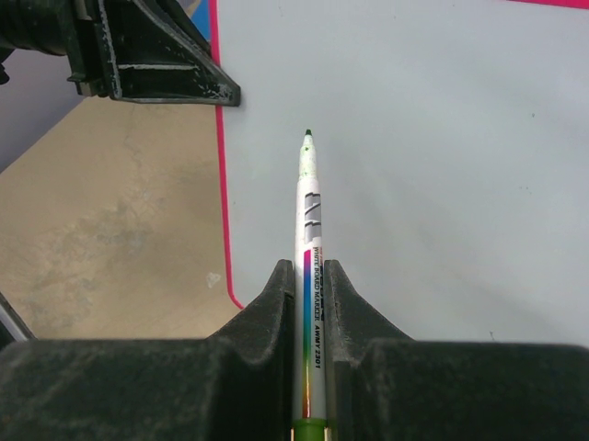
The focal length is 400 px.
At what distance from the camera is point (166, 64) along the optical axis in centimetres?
27.0

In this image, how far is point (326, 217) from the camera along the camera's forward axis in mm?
310

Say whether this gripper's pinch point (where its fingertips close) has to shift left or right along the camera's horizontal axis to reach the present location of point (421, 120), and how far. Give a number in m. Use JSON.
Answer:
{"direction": "right", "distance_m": 0.073}

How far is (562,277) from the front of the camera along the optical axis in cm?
26.1

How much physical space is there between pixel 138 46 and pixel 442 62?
19.1cm

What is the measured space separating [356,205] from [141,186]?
31.8cm

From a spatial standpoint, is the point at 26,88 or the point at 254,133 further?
the point at 26,88

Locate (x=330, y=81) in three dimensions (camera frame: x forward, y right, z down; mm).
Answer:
(253, 23, -88)

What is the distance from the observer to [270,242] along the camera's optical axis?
34.4 cm

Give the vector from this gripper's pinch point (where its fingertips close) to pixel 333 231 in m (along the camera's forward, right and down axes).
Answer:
(0.165, 0.025, -0.009)

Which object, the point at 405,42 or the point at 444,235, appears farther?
the point at 444,235

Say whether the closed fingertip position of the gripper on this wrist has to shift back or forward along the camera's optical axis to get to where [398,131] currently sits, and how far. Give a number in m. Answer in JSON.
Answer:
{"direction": "forward", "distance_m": 0.106}

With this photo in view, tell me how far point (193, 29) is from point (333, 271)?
0.225 meters

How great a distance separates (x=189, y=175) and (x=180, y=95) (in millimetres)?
228

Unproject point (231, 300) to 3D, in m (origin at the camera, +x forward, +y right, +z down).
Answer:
(0.433, -0.067, 0.087)

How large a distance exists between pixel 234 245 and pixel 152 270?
150mm

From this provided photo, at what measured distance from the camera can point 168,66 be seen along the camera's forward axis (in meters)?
0.271

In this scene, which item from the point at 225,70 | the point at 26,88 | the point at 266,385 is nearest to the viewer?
the point at 266,385

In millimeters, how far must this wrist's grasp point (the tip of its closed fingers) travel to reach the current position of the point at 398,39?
151

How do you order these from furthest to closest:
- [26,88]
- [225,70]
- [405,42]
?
[26,88] > [225,70] > [405,42]

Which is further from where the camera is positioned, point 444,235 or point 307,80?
point 444,235

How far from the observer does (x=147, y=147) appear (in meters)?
0.527

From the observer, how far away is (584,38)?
0.623 ft

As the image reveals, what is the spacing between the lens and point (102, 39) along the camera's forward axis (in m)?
0.258

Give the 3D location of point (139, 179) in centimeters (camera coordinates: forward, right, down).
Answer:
(51.1, -19.3, -5.1)

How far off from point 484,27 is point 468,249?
144mm

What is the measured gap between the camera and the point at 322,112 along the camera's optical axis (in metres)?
0.266
